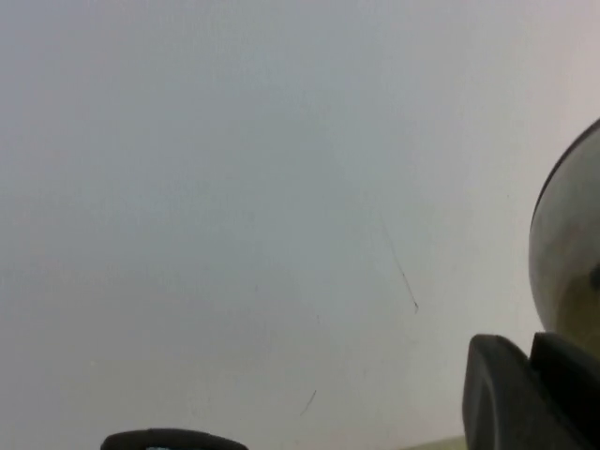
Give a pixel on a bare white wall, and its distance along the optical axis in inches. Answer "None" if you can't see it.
(235,187), 16 in

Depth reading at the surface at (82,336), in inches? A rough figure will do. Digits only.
15

